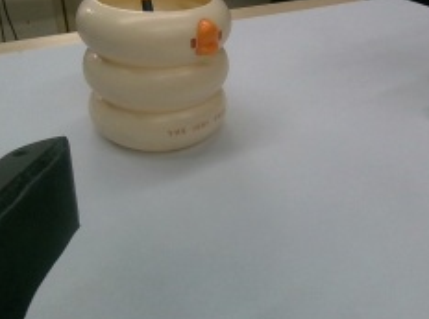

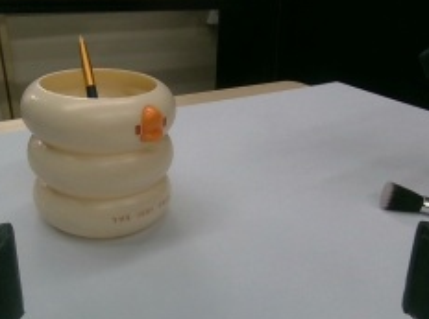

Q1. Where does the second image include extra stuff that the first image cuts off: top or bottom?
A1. top

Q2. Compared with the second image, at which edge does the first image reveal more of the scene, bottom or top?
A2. bottom

